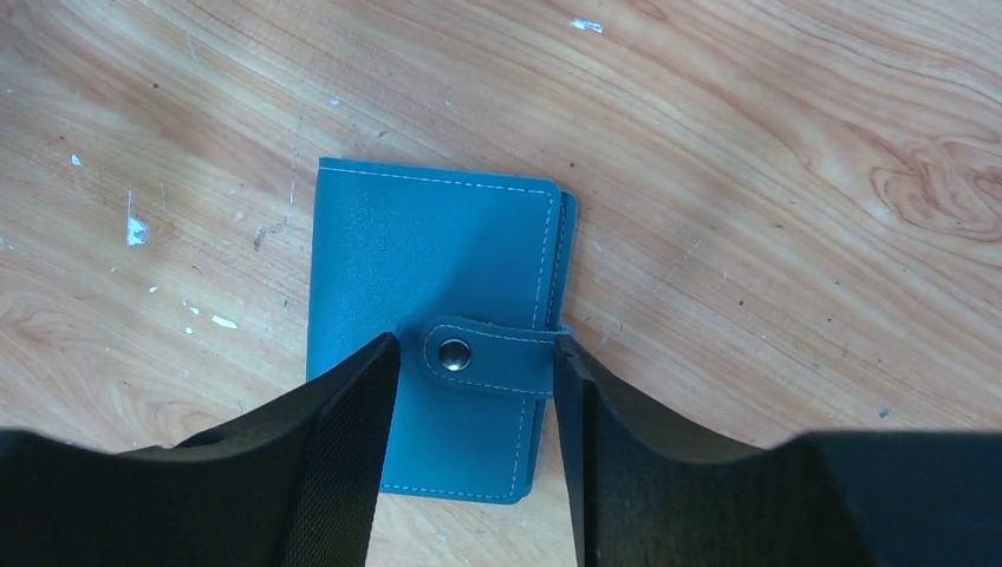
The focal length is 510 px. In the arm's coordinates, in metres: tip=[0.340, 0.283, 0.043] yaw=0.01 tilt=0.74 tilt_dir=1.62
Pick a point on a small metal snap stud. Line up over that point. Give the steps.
Small metal snap stud: pixel (454, 351)
Spot straight below the gripper: (476, 347)
Gap right in the picture ≈ -0.006 m
Gap up in the picture ≈ -0.002 m
Picture right, in the arm's axes = (cos(yaw), sin(yaw)) = (cos(0.01), sin(0.01)) = (1.000, 0.010)
Picture up, in the arm's axes = (-sin(yaw), cos(yaw)) = (-0.010, 1.000)
Move = gap right × picture right + gap up × picture up = -0.006 × (1.000, 0.010) + (-0.002) × (-0.010, 1.000) = (-0.006, -0.002) m
Goal = tip + move = (0.340, 0.283) + (-0.006, -0.002) = (0.334, 0.281) m
Length of the move = √((-0.006)² + (-0.002)²) = 0.006 m
Lined up before the move (within 0.02 m)? 0.006 < 0.02, so yes
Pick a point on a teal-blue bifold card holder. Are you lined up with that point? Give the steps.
Teal-blue bifold card holder: pixel (443, 245)
Spot straight below the gripper: (476, 347)
Gap right in the picture ≈ -0.010 m
Gap up in the picture ≈ 0.029 m
Picture right, in the arm's axes = (cos(yaw), sin(yaw)) = (cos(0.01), sin(0.01)) = (1.000, 0.010)
Picture up, in the arm's axes = (-sin(yaw), cos(yaw)) = (-0.010, 1.000)
Move = gap right × picture right + gap up × picture up = -0.010 × (1.000, 0.010) + 0.029 × (-0.010, 1.000) = (-0.010, 0.029) m
Goal = tip + move = (0.340, 0.283) + (-0.010, 0.029) = (0.330, 0.312) m
Length of the move = √((-0.010)² + 0.029²) = 0.031 m
Lined up (within 0.02 m)? 0.031 ≥ 0.02, so no
